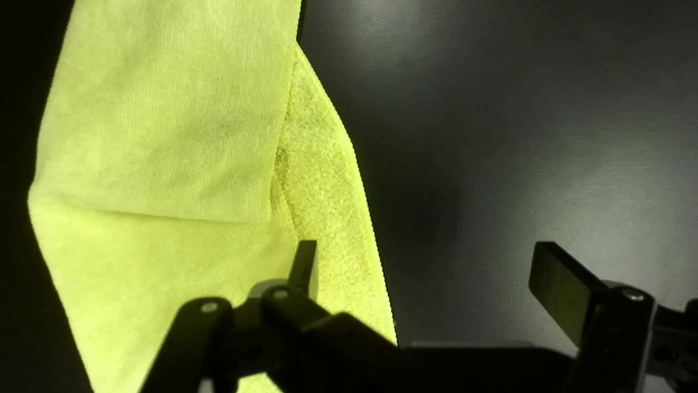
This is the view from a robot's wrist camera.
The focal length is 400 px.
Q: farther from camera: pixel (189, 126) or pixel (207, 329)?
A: Pixel (189, 126) is further away.
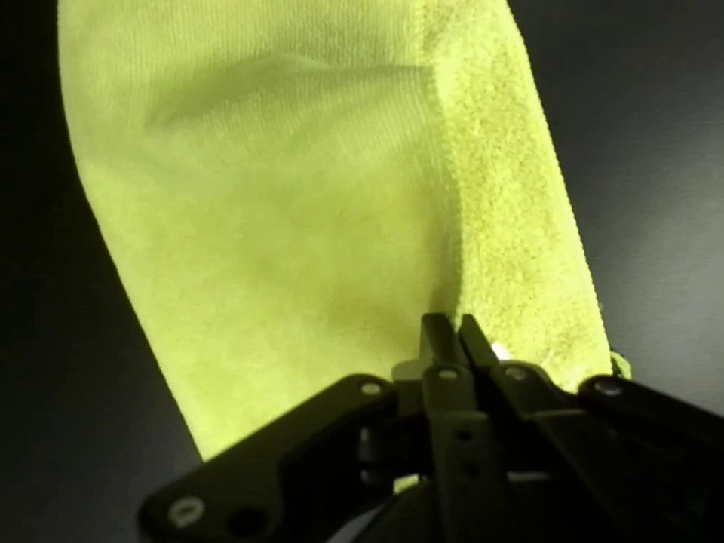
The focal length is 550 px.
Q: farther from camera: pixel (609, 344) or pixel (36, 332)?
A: Pixel (36, 332) is further away.
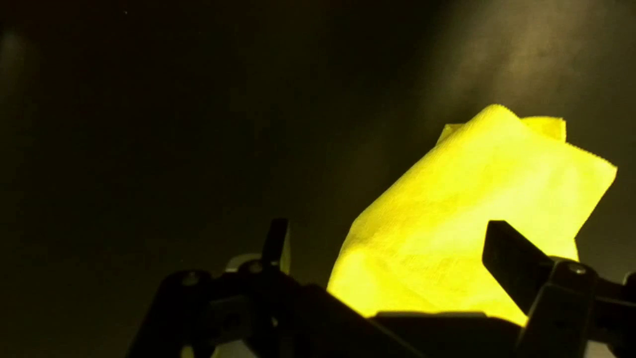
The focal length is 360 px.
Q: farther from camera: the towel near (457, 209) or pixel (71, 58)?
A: Pixel (71, 58) is further away.
